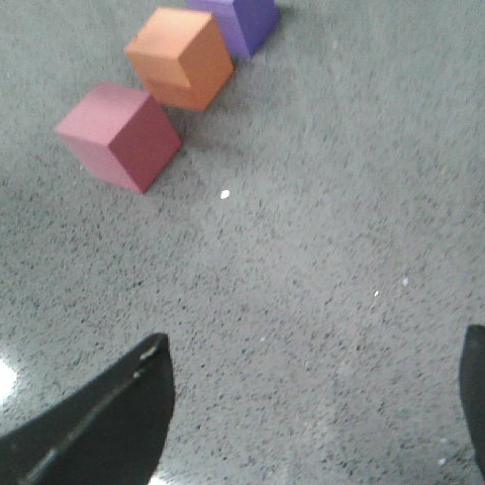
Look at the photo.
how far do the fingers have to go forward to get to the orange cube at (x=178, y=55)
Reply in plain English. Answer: About 34.9cm, forward only.
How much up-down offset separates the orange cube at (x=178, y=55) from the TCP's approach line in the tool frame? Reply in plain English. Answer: Looks like 6.2cm up.
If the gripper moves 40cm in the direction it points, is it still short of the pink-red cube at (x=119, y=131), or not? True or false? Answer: false
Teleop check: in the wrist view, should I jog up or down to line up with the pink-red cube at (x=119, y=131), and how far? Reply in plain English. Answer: Move 0.7cm up.
